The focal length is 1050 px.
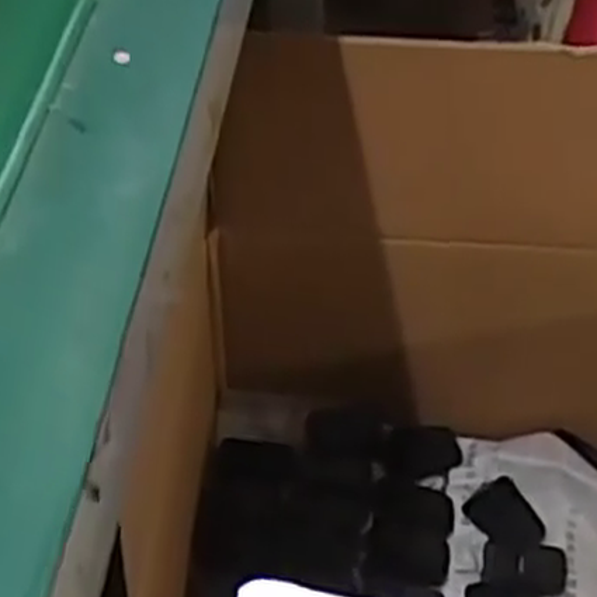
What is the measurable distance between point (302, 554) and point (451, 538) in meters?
0.13

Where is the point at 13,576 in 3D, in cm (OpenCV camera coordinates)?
(-7.3, 7.1, 26.3)

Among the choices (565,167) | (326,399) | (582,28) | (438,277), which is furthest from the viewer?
(582,28)

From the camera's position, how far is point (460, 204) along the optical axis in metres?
0.80

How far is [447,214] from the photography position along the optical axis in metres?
0.81

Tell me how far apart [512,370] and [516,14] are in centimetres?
84.1

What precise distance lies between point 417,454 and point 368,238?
23.3cm

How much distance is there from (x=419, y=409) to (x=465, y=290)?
143 mm

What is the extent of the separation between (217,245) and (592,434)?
1.285ft

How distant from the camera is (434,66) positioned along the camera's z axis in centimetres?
70.7

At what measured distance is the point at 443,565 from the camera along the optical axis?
0.88 m

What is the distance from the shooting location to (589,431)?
0.96m

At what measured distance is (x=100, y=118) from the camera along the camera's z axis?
38.9 centimetres

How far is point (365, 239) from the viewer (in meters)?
0.83

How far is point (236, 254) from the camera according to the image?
0.84 m

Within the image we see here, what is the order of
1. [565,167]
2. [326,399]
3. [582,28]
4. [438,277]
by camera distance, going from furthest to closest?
1. [582,28]
2. [326,399]
3. [438,277]
4. [565,167]

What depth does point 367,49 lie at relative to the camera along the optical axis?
0.70m

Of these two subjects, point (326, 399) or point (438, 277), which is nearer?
point (438, 277)

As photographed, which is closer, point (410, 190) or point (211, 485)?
point (410, 190)

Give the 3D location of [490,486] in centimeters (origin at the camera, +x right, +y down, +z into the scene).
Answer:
(16.5, 16.2, 89.6)

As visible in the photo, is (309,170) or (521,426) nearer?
(309,170)

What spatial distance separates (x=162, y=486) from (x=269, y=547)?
0.11m

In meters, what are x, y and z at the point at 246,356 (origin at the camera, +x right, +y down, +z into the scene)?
(-0.045, 0.050, 0.907)
